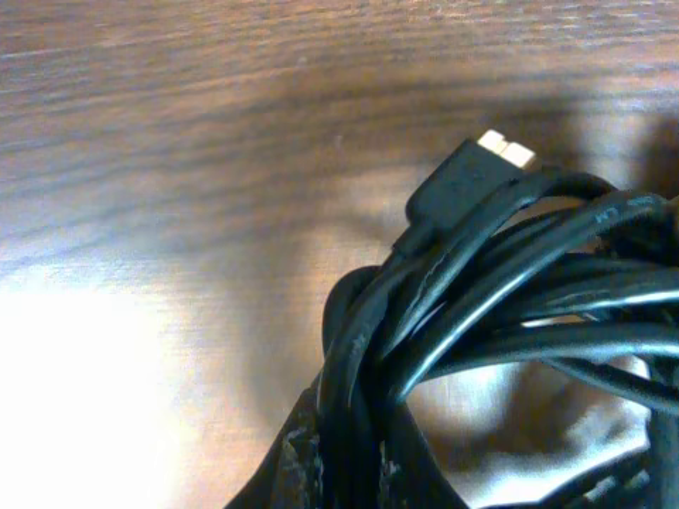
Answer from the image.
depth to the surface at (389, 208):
11.0 centimeters.
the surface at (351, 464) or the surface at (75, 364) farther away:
The surface at (75, 364).
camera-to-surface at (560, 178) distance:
9.3 centimeters.
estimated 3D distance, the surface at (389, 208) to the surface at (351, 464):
5.7 centimeters.
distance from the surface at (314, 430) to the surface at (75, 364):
8.2 centimeters.
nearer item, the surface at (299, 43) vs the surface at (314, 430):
The surface at (314, 430).
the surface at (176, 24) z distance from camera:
9.5 centimeters.
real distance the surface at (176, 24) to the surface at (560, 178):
8.5 centimeters.
